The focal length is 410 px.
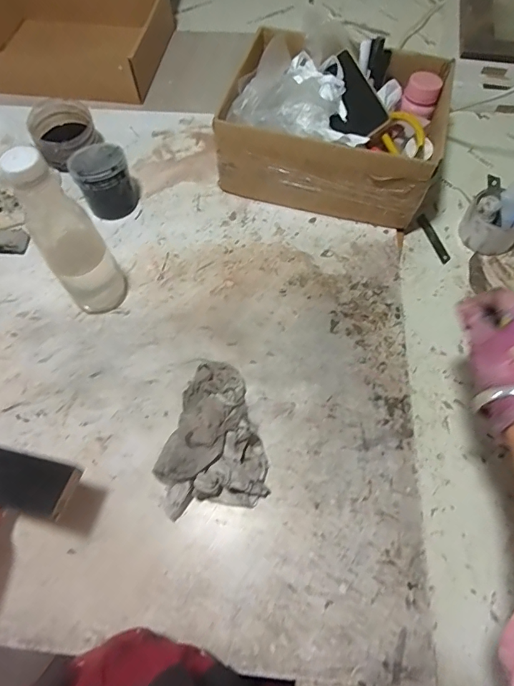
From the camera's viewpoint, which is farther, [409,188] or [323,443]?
[409,188]

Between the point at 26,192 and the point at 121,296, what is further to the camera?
the point at 121,296

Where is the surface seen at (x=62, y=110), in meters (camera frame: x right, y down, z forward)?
(-0.342, -0.408, 0.727)

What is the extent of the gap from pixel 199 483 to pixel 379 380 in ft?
0.843

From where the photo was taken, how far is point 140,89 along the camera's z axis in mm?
818

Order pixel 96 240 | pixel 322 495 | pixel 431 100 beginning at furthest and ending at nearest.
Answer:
pixel 431 100 > pixel 96 240 > pixel 322 495

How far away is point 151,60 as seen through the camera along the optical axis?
2.776ft

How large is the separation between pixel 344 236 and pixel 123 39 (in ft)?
2.224

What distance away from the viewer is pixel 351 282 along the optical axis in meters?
0.603

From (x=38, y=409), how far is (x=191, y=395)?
0.681 feet

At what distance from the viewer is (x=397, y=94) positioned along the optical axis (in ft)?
2.120

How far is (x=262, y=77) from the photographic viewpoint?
0.595 meters

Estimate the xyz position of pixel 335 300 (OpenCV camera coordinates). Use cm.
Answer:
(11.3, -6.1, 59.0)

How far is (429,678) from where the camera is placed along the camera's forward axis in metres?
0.391

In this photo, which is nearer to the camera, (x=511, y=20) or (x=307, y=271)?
(x=307, y=271)

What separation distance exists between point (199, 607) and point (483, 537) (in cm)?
31.4

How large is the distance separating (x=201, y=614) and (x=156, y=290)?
40.7 centimetres

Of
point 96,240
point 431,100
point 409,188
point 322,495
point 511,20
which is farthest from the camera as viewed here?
point 511,20

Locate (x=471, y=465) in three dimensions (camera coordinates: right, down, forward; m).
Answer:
(0.258, 0.147, 0.495)

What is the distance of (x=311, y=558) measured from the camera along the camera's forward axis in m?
0.436

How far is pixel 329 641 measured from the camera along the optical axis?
1.325ft

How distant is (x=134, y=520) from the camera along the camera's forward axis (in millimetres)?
459

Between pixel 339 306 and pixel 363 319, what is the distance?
0.038m
